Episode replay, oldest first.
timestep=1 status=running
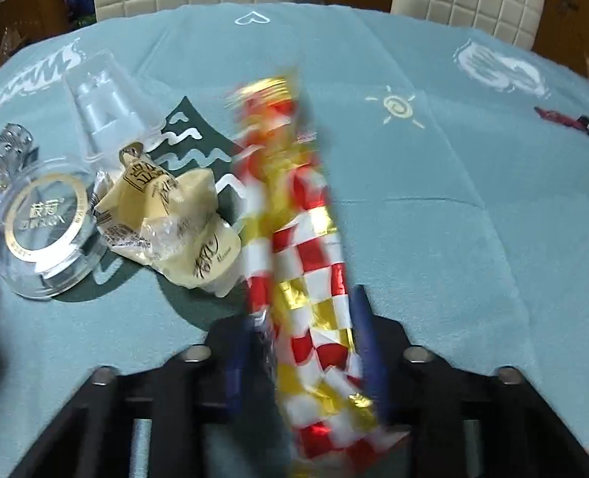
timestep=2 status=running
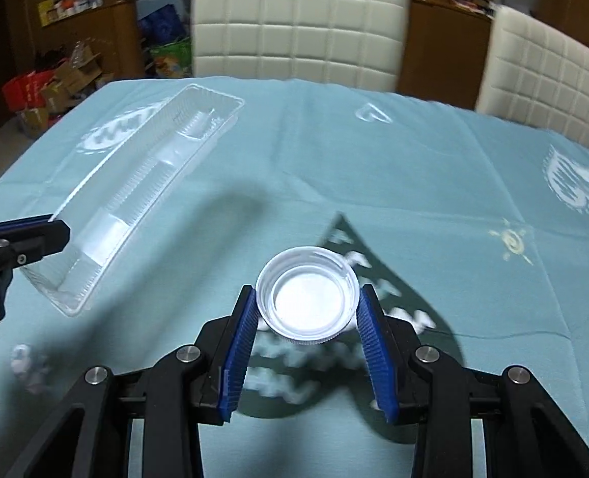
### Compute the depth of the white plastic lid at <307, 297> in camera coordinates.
127 mm.

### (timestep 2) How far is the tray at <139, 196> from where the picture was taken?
176 mm.

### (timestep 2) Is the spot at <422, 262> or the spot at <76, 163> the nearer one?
The spot at <422, 262>.

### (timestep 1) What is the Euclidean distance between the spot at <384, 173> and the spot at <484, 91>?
195 mm.

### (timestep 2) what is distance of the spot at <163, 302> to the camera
190 mm.

